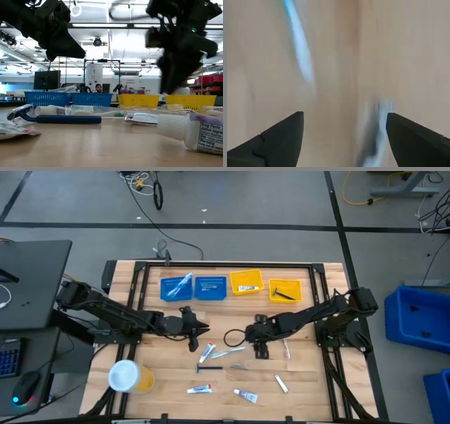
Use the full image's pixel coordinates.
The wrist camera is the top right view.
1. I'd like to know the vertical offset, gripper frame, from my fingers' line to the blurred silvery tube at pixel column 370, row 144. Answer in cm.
Down by 4.3cm
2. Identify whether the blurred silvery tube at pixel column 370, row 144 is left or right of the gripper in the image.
Right
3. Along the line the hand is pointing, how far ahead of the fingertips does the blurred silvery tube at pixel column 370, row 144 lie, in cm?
3.4cm
